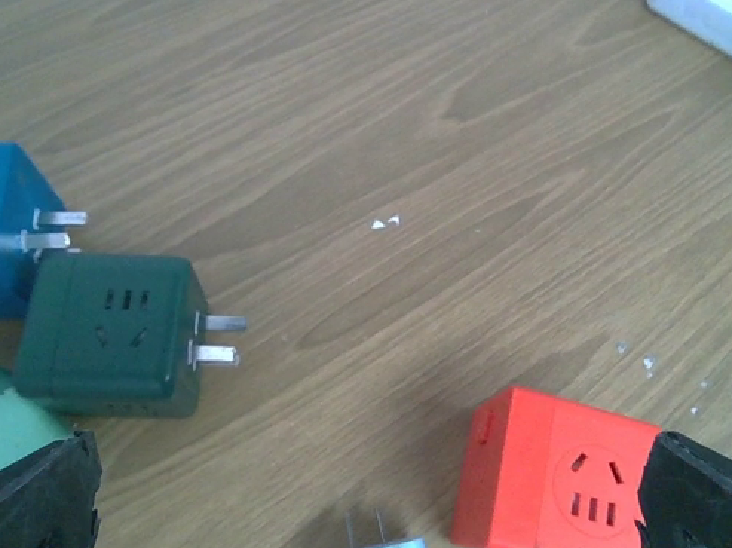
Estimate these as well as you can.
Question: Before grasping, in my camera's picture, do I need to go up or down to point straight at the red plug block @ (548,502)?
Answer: down

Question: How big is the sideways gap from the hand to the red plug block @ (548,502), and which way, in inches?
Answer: 2.5 inches to the right

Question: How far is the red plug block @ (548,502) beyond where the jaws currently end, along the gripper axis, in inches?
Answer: approx. 2.9 inches

